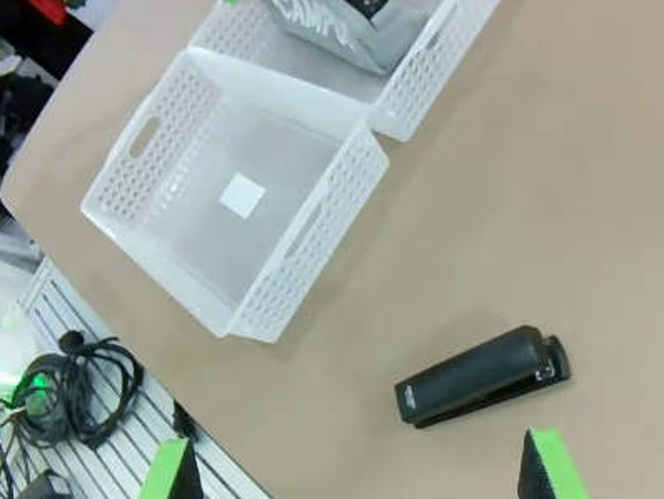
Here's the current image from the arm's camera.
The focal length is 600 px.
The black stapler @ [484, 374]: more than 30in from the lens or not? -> no
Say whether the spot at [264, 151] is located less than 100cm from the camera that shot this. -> yes
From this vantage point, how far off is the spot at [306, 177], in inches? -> ~22.7in
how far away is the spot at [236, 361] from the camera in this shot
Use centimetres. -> ~54.3cm
